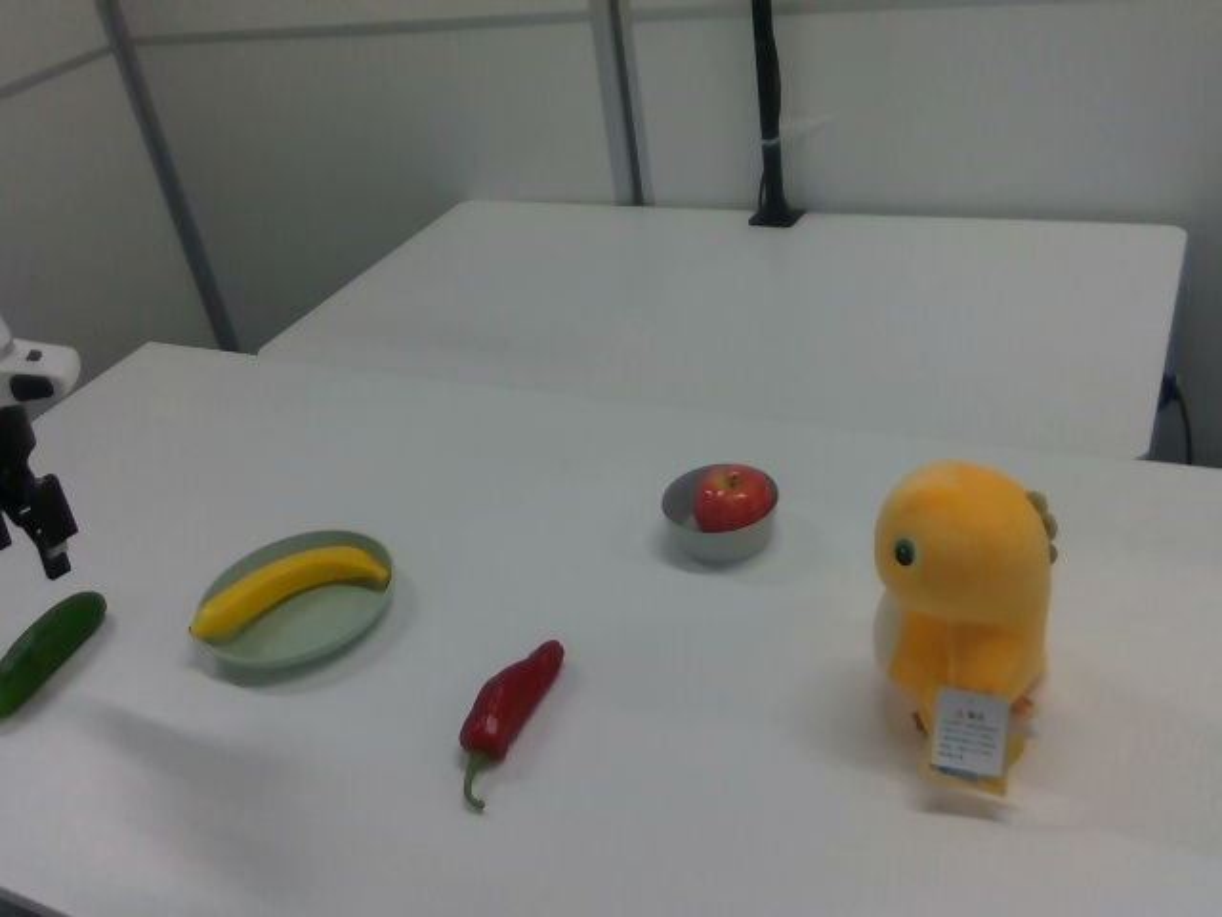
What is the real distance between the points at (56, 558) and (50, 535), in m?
0.039
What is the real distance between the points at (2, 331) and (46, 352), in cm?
4.1
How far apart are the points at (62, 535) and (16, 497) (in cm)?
5.1
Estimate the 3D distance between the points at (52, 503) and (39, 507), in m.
0.015
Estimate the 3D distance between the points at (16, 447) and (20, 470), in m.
0.021
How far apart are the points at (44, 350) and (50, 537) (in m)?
0.163
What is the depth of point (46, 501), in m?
1.008
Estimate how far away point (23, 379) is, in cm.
97.2
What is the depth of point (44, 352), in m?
1.007
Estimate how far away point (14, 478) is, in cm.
101.2
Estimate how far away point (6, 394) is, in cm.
97.2
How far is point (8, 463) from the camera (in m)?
1.005
